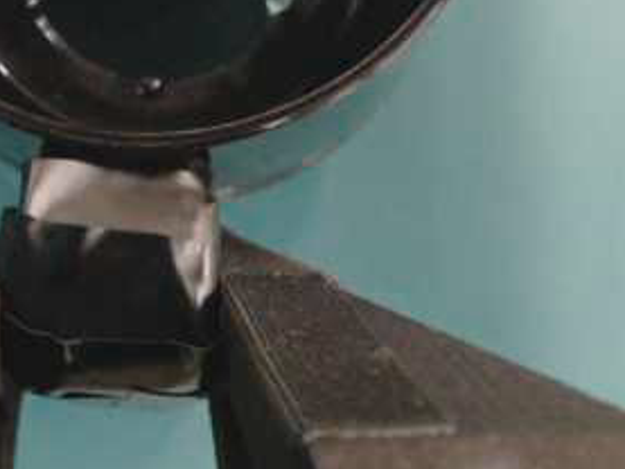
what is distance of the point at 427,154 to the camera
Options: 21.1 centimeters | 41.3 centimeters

21.1 centimeters

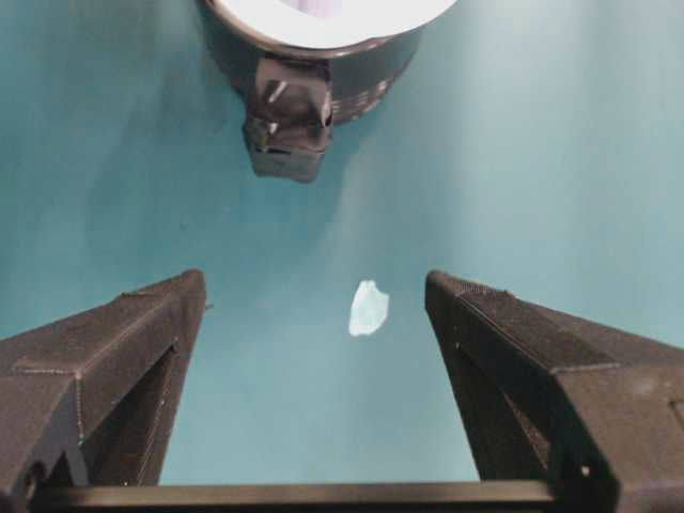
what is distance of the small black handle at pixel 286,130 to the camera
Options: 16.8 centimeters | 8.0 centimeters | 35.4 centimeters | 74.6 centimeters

16.8 centimeters

